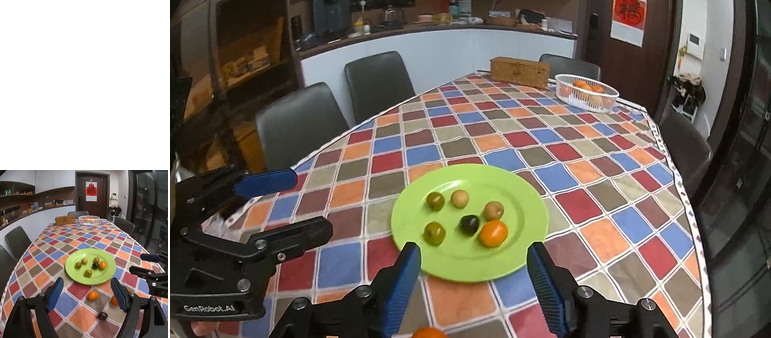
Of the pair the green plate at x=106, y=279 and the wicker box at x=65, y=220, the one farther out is the wicker box.
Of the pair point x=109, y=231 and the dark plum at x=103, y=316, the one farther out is point x=109, y=231.
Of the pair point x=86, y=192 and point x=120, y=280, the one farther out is point x=86, y=192.
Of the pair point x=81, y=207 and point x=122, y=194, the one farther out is point x=81, y=207.
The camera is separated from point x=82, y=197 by 1.93 m.
